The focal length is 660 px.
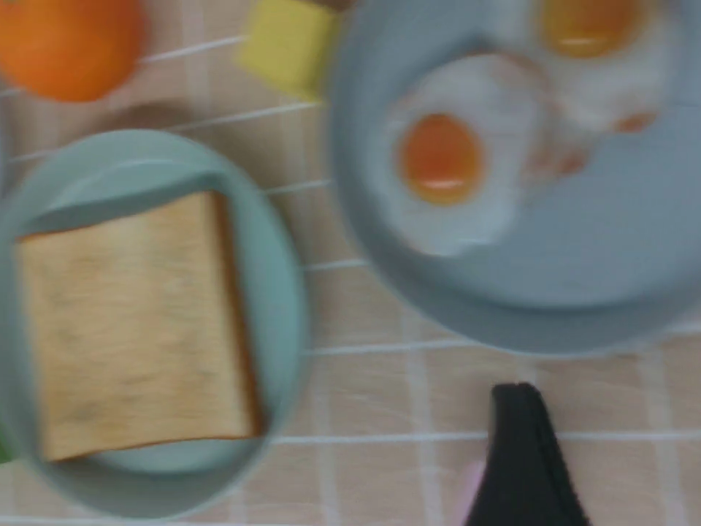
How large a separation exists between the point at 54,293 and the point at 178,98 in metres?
0.117

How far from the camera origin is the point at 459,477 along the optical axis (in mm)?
281

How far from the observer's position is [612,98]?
0.263 metres

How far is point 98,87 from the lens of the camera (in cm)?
34.4

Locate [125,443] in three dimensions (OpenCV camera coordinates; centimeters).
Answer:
(-10.7, 8.6, 32.1)

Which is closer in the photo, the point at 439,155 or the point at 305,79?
the point at 439,155

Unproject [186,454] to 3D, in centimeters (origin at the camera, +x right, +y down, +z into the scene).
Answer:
(-8.0, 9.4, 32.9)

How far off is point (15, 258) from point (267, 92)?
6.45 inches

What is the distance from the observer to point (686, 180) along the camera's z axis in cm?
25.8

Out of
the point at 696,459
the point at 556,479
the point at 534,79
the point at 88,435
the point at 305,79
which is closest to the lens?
the point at 556,479

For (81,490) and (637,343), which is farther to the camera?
(81,490)

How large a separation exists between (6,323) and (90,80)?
13.8 centimetres

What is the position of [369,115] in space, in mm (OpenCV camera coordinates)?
(9, -68, 307)

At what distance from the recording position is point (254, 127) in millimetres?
334

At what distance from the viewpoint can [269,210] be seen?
30.6cm

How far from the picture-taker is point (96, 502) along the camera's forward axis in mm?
329

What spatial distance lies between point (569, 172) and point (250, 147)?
154 mm

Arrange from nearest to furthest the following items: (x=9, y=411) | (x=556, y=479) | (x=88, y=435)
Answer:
(x=556, y=479)
(x=88, y=435)
(x=9, y=411)

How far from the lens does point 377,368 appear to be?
0.981ft

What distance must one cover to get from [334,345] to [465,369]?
0.204 ft

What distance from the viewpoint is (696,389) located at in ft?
0.826

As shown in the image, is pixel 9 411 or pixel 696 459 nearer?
pixel 696 459

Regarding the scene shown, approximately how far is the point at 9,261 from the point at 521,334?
0.890 ft
